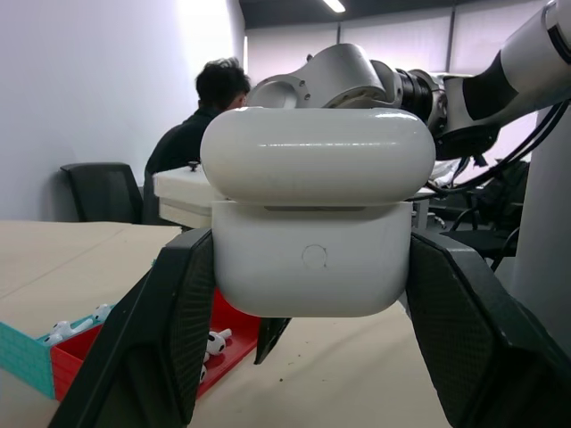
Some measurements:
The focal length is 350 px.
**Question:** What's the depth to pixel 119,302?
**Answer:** Around 6.7 centimeters.

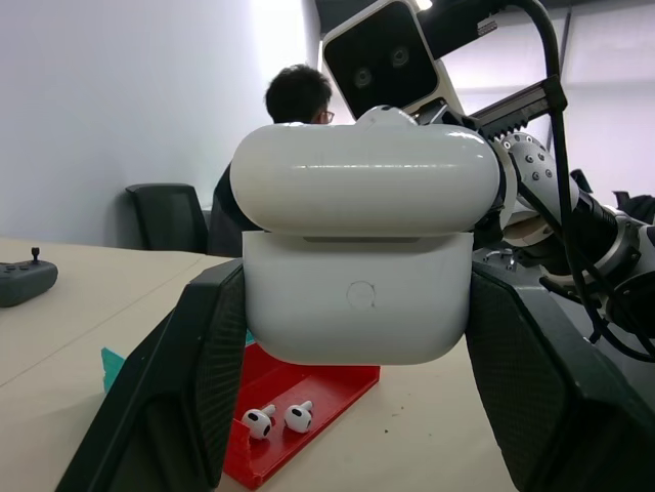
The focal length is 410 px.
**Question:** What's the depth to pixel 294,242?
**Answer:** Around 8.8 centimeters.

